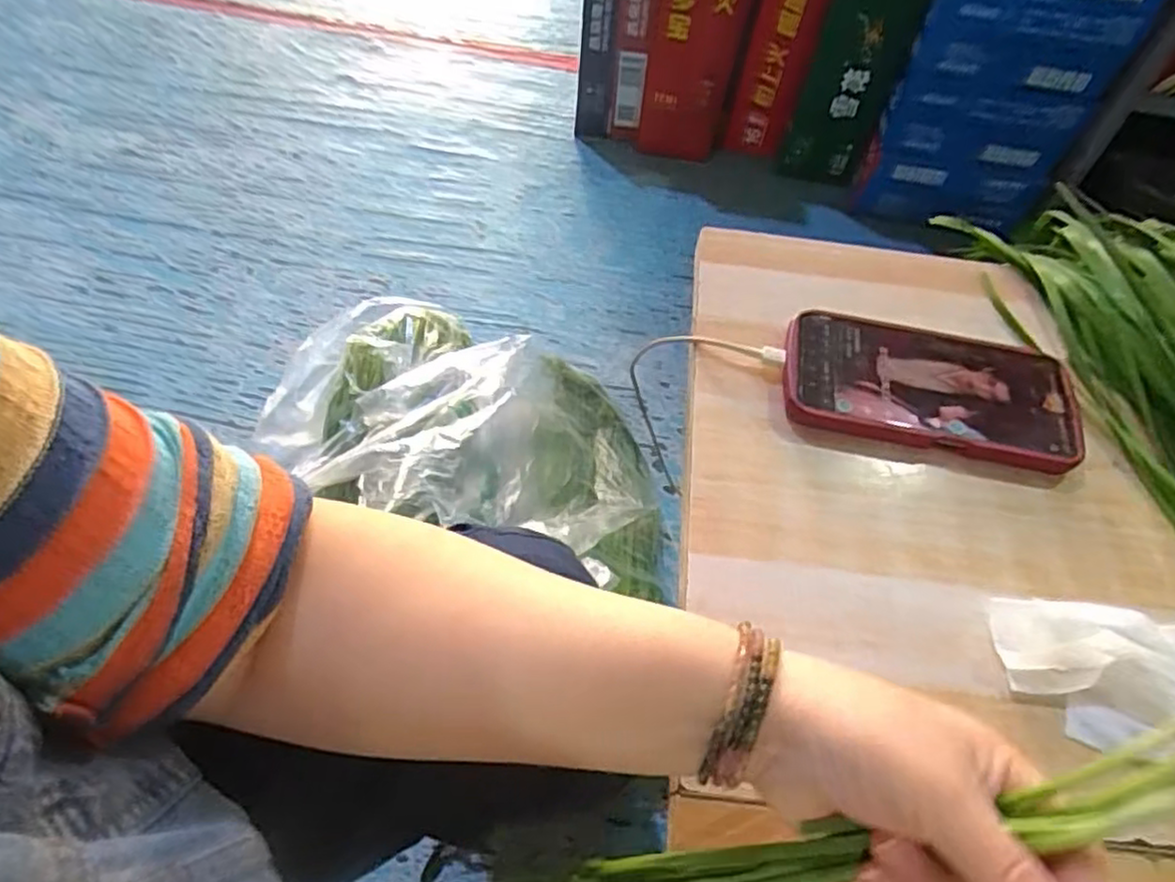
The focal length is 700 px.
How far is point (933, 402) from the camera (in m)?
0.40
